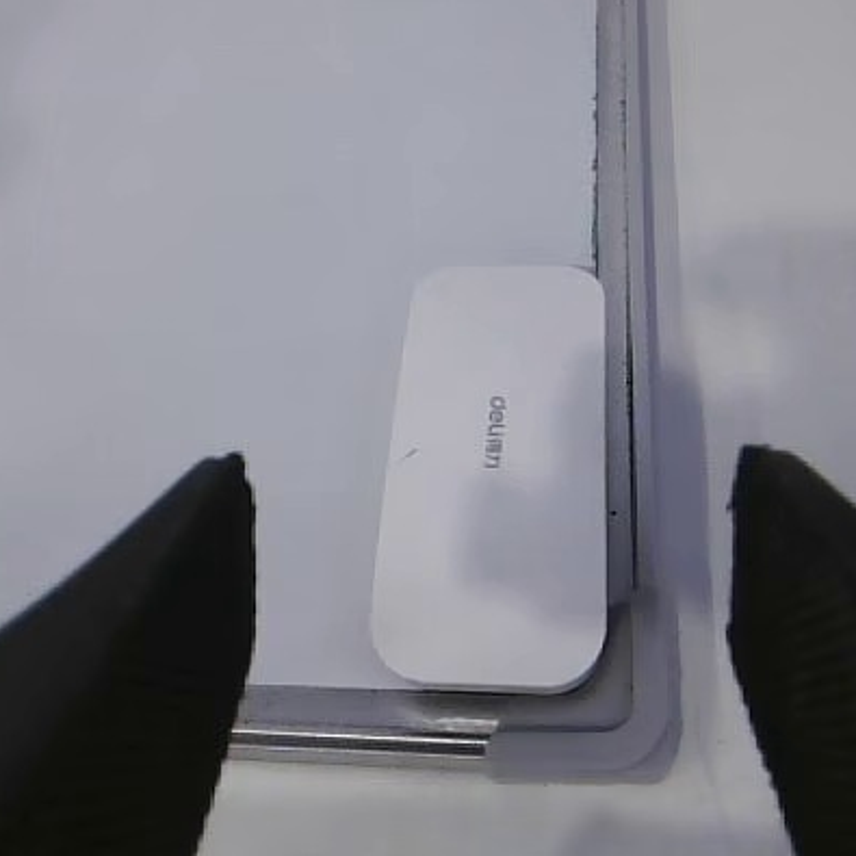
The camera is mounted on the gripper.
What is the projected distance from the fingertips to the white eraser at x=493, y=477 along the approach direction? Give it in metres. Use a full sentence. Depth-wise, along the approach, the white eraser at x=493, y=477 lies in front of the fingers by 0.151 m.
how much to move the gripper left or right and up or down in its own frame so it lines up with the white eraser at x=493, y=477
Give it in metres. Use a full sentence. The alignment correction needed for the white eraser at x=493, y=477 in gripper coordinates is 0.004 m right and 0.097 m down.
